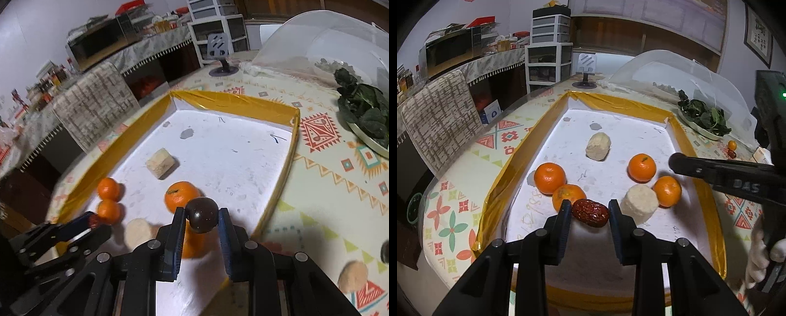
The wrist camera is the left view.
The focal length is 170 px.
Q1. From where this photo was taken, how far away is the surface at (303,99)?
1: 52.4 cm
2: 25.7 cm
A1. 2

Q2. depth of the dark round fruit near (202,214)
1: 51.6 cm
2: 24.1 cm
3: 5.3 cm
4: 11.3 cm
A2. 4

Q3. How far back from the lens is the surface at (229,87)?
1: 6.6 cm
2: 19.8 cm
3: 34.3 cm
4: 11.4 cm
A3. 3

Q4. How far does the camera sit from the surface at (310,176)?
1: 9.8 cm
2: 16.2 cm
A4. 2

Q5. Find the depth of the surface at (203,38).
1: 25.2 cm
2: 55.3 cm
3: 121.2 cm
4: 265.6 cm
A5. 3

